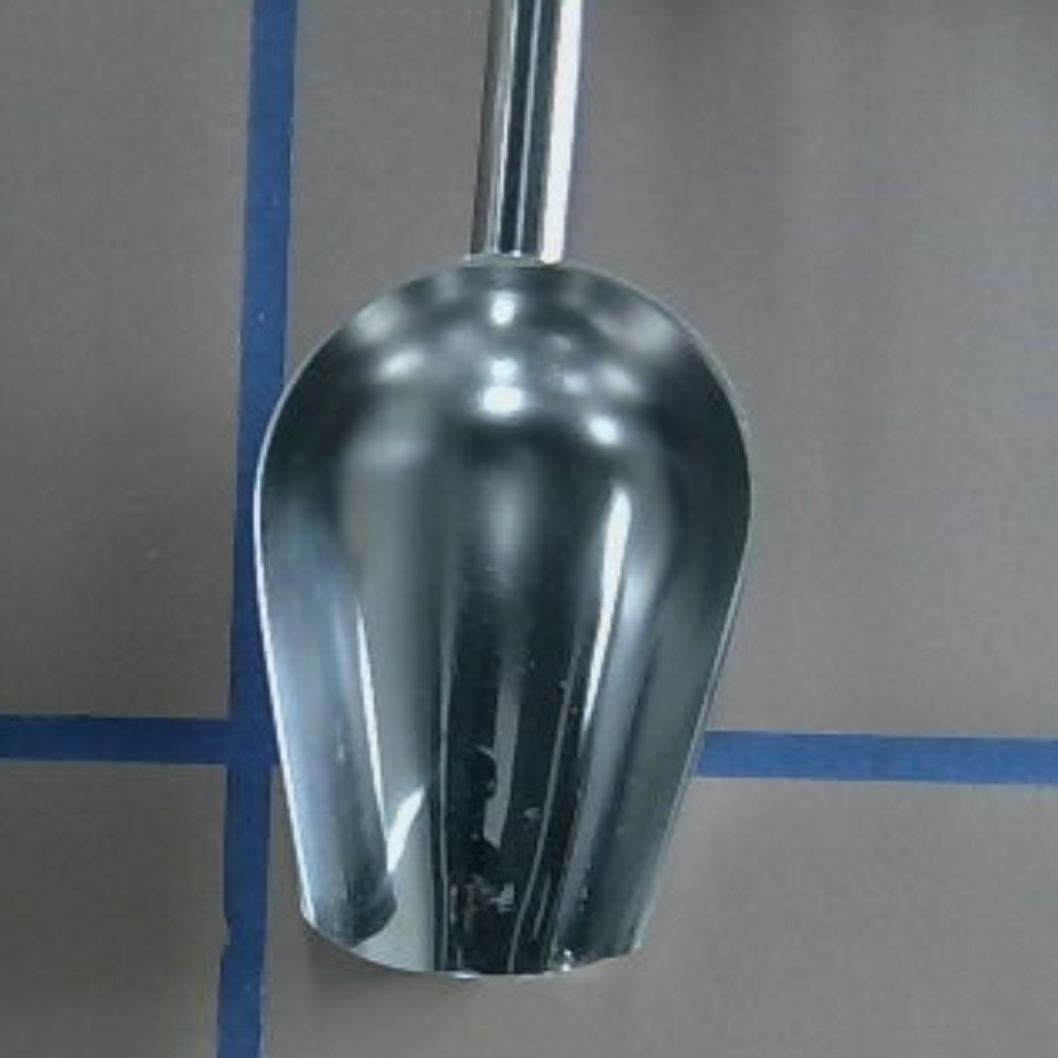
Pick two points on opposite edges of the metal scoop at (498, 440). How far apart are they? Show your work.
Real size: about 9.1 cm
Edges: (268, 440), (742, 440)
Size in pixels = 742 - 268 = 474 px
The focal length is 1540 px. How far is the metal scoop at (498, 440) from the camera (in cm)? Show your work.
Distance = focal length * real size / size in pixels = 1540 * 9.1 / 474 = 29.6 cm
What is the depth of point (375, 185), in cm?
34.6
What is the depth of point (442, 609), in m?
0.31
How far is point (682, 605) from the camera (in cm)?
30.5
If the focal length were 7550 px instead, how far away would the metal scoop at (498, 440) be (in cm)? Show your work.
Distance = focal length * real size / size in pixels = 7550 * 9.1 / 474 = 144.9 cm
